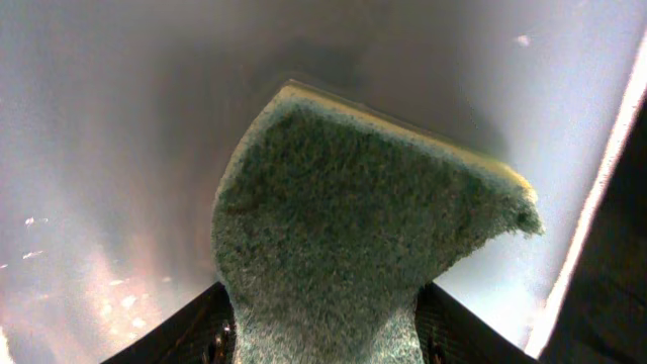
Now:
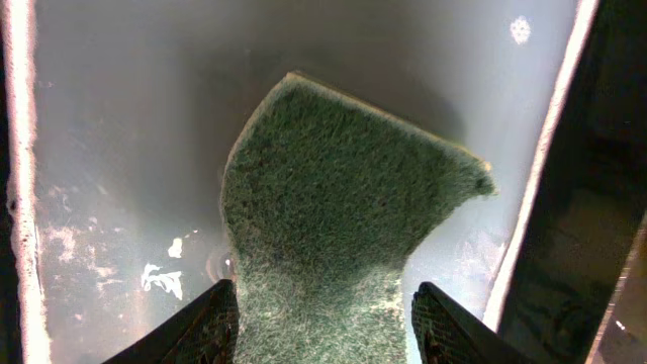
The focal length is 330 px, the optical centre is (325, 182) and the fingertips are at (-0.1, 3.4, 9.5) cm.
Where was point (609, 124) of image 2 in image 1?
out of view
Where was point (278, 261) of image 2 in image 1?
[283, 313]
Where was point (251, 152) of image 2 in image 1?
[241, 191]
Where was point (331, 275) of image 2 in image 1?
[347, 330]
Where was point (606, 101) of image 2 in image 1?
out of view
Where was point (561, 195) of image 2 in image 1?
[618, 239]
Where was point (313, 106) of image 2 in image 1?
[318, 133]
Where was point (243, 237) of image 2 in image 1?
[240, 286]
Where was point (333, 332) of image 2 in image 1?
out of view
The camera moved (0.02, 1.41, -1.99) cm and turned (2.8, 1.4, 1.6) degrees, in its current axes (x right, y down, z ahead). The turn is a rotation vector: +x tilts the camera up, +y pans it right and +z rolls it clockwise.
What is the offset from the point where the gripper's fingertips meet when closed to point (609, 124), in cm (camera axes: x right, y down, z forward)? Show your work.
Match in image 1: out of view, so can't triangulate
Estimated depth ≈ 9.8 cm
Right of the camera = (x - centre x) * depth / focal length = (609 - 325) * 9.8 / 330 = 8.4 cm
Down from the camera = (y - centre y) * depth / focal length = (124 - 182) * 9.8 / 330 = -1.7 cm
Offset = (right, down, depth) - fingertips = (8.4, -1.7, 9.8) - (-0.1, 3.4, 9.5) = (8.5, -5.1, 0.3) cm
Between the fingers? no
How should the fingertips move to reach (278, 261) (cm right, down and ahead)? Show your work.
Match in image 1: (283, 313)
Lens distortion: small
With the camera's turn undone = (283, 313) rotated by (-2.8, -1.4, -1.6) degrees = (278, 334)
Parallax in y = 334 - 261 = 73 px
Pixels from centre = 334 - 182 = 152 px
Depth = (focal length * move down - pixels from centre * move ahead) / parallax = (330 * 1.41 - 152 * (-1.99)) / 73 = (465.3 - (-302.48)) / 73 = 767.78 / 73 = 10.5 cm
Right of the camera = (x - centre x) * depth / focal length = (278 - 325) * 10.5 / 330 = -1.5 cm
Down from the camera = (y - centre y) * depth / focal length = (261 - 182) * 10.5 / 330 = 2.5 cm
Offset = (right, down, depth) - fingertips = (-1.5, 2.5, 10.5) - (-0.1, 3.4, 9.5) = (-1.4, -0.9, 1.0) cm
Between the fingers? maybe
